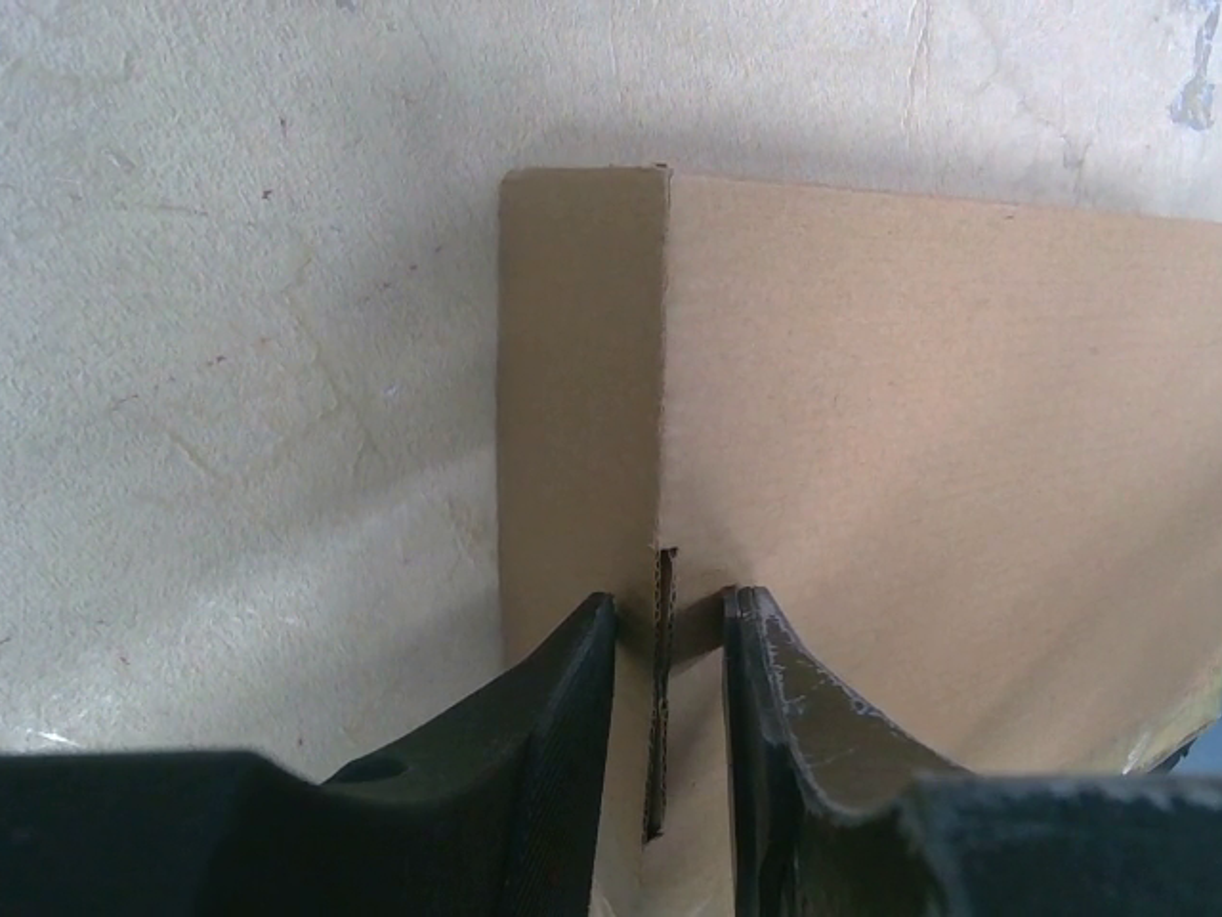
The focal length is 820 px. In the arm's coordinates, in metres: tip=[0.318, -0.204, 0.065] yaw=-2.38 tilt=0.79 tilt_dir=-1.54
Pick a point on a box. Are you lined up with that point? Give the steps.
Box: pixel (911, 409)
Going straight down, the gripper lands at: (680, 600)
Error right in the picture ≈ 0.045 m
Error up in the picture ≈ 0.032 m
Picture right, in the arm's axes = (cos(yaw), sin(yaw)) = (cos(-2.38), sin(-2.38)) = (-0.724, -0.690)
Picture up, in the arm's axes = (-sin(yaw), cos(yaw)) = (0.690, -0.724)
Move = error right × picture right + error up × picture up = 0.045 × (-0.724, -0.690) + 0.032 × (0.690, -0.724) = (-0.010, -0.054) m
New position = tip + move = (0.318, -0.204) + (-0.010, -0.054) = (0.308, -0.258) m
Distance to move = √((-0.010)² + (-0.054)²) = 0.055 m
Lined up (within 0.02 m)? 0.055 ≥ 0.02, so no
